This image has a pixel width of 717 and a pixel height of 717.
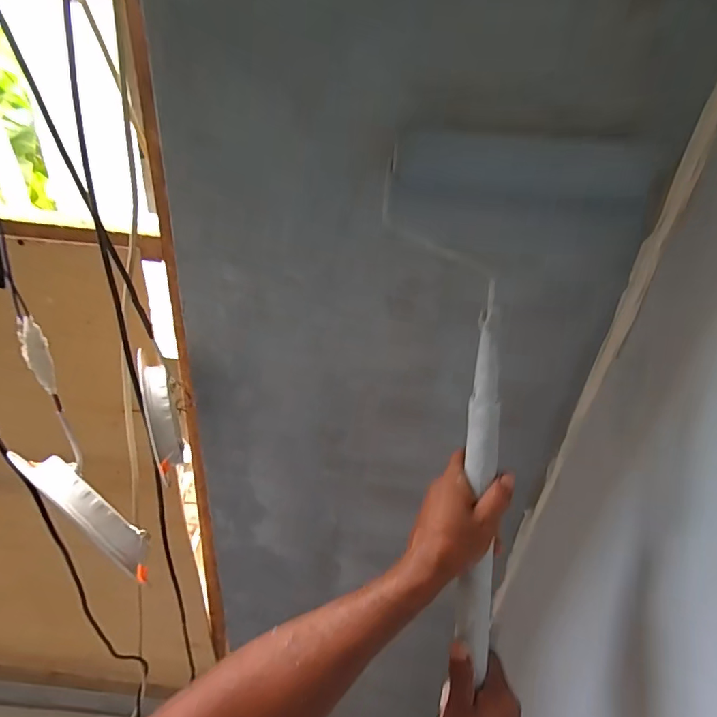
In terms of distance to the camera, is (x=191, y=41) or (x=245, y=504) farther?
(x=245, y=504)

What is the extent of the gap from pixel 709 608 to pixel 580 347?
0.294m

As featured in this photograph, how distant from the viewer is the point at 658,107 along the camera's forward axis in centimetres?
41.9

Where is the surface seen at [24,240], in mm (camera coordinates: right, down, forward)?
(-419, -148, 561)

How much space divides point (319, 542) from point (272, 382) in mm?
339

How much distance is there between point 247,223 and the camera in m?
0.502

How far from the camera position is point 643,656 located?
44.5 cm

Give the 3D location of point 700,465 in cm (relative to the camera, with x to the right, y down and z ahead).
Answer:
(30.8, 9.6, 40.2)

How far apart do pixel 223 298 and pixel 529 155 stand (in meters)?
0.386

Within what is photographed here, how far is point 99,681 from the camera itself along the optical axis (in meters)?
1.196

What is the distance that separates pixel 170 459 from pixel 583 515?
0.524 metres

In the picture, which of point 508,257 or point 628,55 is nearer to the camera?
point 628,55

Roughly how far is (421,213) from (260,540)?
621mm

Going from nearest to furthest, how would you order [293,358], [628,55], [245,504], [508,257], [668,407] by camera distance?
[628,55]
[668,407]
[508,257]
[293,358]
[245,504]

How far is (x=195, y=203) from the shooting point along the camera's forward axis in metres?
0.490

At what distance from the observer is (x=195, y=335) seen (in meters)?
0.586

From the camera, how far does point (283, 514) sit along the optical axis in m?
0.766

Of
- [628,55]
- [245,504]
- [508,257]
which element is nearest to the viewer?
[628,55]

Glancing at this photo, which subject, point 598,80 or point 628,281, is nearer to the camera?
point 598,80

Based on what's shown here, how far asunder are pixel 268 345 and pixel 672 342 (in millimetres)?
457

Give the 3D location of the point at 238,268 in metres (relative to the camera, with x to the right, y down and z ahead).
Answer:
(-0.144, -0.108, 0.537)

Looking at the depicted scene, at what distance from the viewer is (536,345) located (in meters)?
0.572

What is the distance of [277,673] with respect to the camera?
355 mm
